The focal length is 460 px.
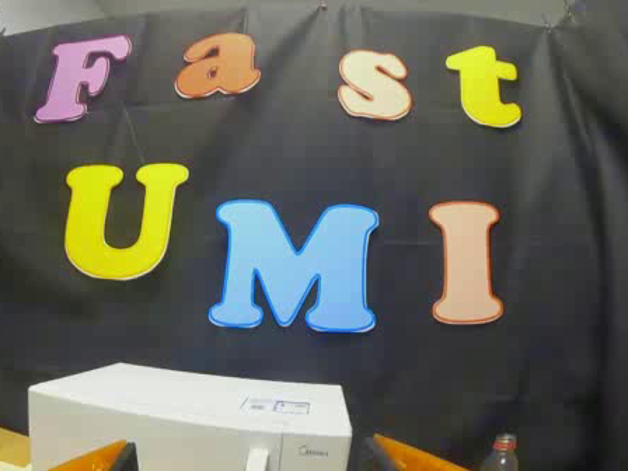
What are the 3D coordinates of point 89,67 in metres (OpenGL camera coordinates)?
(-0.604, 0.551, -1.092)

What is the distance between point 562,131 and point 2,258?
55.46 inches

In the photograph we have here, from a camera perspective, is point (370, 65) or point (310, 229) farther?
point (370, 65)

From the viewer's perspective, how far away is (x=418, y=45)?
1123 mm

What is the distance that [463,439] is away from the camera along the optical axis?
2.674 feet

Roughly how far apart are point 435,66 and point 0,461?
140.9cm

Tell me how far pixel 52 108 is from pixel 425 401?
1.222 metres

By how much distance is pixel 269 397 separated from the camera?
0.595 meters

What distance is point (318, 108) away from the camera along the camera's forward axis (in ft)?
3.424

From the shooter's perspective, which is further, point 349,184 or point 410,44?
point 410,44

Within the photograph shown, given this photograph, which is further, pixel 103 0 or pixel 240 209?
pixel 103 0

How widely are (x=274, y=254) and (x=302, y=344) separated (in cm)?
21.6

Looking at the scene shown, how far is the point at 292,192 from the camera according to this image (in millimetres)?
978

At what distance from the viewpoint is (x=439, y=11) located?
1.172 metres

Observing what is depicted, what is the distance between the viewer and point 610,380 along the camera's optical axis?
0.754m

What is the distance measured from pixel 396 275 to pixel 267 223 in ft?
0.962

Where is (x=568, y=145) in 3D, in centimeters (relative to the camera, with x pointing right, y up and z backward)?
(61.9, 25.5, -97.1)

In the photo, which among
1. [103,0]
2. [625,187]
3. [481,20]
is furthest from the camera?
[103,0]

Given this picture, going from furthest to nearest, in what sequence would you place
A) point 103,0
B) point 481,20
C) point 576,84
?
point 103,0 → point 481,20 → point 576,84

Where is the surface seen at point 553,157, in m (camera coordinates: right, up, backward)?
(0.569, 0.216, -0.973)

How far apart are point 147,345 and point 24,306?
1.094ft

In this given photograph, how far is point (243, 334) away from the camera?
889 mm

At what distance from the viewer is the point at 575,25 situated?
3.232 feet
